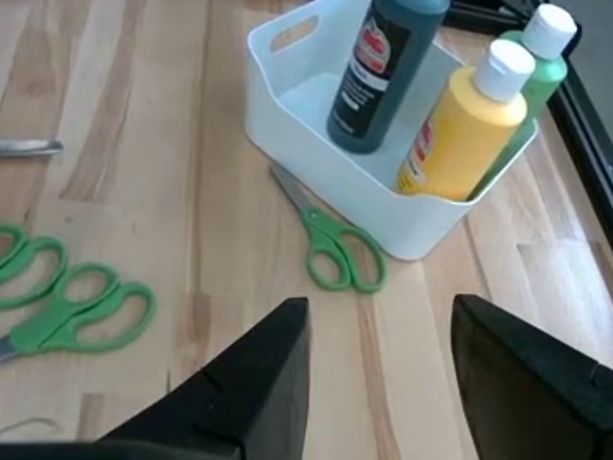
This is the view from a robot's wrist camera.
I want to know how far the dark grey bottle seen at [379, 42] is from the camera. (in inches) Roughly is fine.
Close to 15 in.
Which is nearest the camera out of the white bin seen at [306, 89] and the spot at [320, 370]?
Looks like the spot at [320, 370].
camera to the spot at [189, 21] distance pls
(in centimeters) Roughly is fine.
Its depth is about 51 cm.
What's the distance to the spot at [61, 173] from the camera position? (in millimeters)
The camera is 387 mm from the spot at [61, 173].
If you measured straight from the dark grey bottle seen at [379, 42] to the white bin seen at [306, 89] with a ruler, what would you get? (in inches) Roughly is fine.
roughly 5 in
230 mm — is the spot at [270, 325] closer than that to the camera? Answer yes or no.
yes
